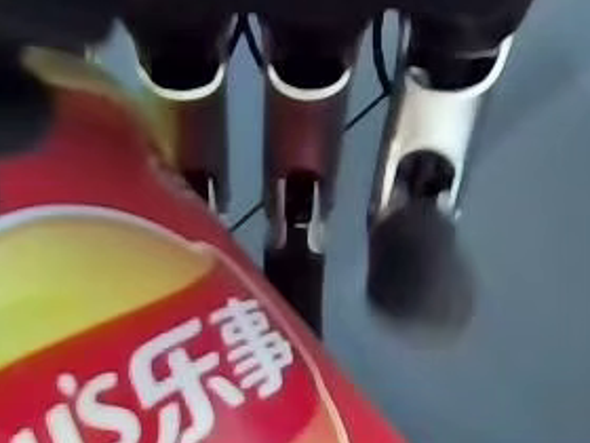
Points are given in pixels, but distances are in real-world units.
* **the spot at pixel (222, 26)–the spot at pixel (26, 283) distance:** 5.4 cm
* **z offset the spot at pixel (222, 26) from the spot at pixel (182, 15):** 2.4 cm
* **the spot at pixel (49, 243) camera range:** 7.8 cm
